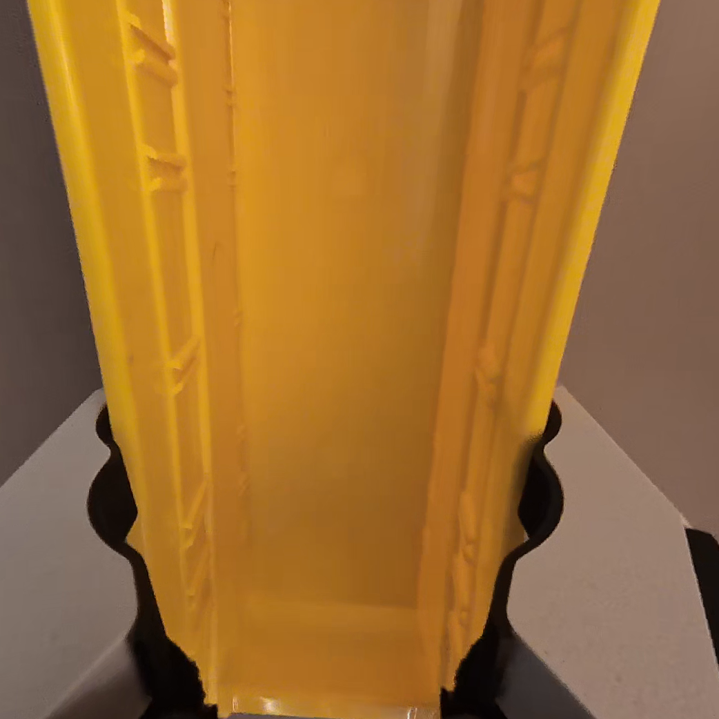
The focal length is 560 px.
Input: Please identify which of point <92, 698> and point <242, 490> is nearest the camera.
(A) point <242, 490>
(B) point <92, 698>
Output: (B) point <92, 698>
Input: Estimate how far point <90, 669> lies from the long yellow bin @ <351, 196> in the physical scene.
(A) 11.1cm
(B) 7.7cm
(C) 16.1cm
Output: (C) 16.1cm
Input: How far from the camera would you say the long yellow bin @ <351, 196> is?
(A) 8.7cm
(B) 91.6cm
(C) 41.9cm
(D) 19.1cm
Output: (D) 19.1cm
